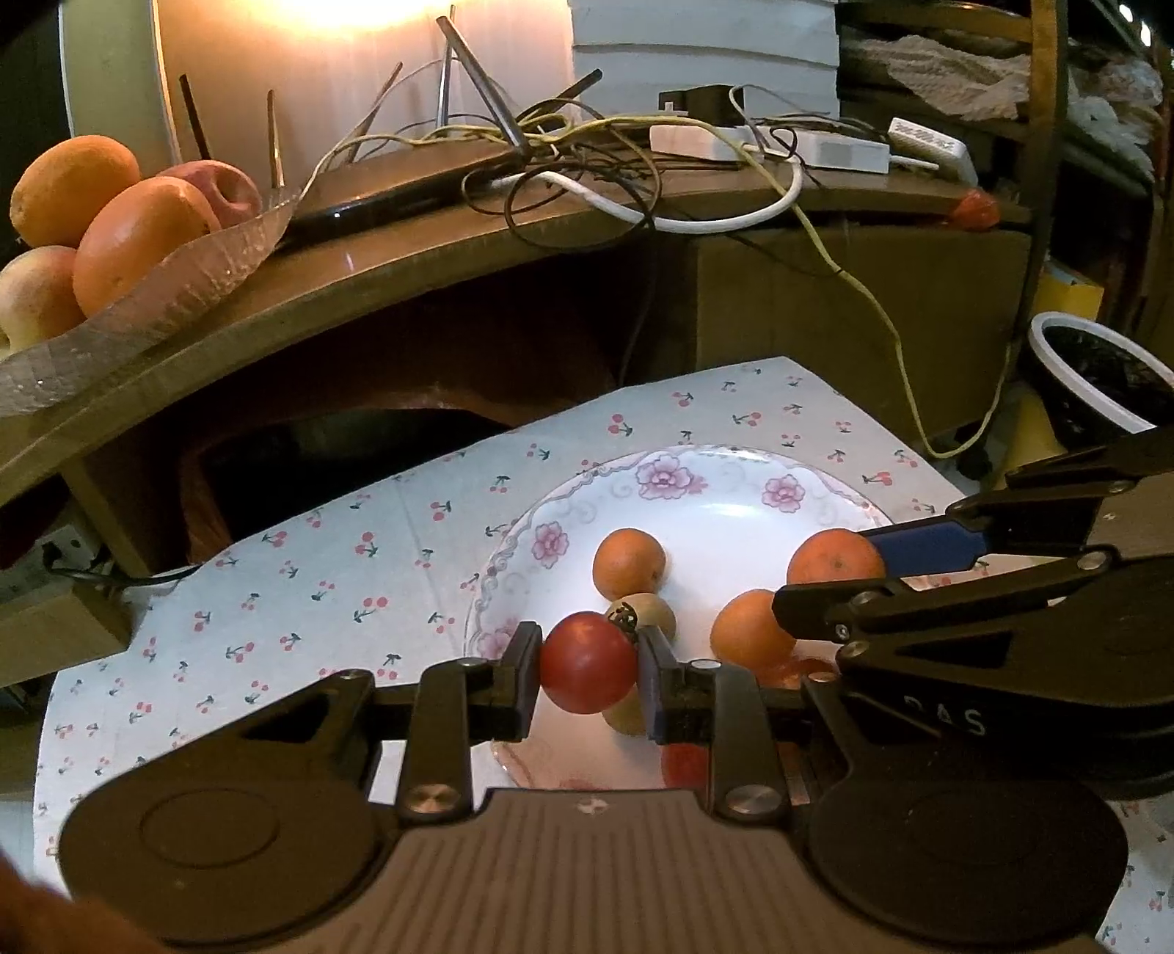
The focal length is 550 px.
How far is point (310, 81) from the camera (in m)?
0.393
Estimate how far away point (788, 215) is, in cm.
30.2
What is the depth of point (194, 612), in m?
0.245
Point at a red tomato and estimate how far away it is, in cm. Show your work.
Pixel: (588, 657)
Edge pixels: (551, 700), (621, 630)
Size in the image = √((621 - 551)² + (700 - 630)²) = 99 px
Actual size ≈ 2.6 cm
Distance from the camera = focal length · actual size / size in the image = 550 · 2.6 / 99 = 14.4 cm
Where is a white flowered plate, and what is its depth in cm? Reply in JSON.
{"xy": [727, 514], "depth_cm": 24.5}
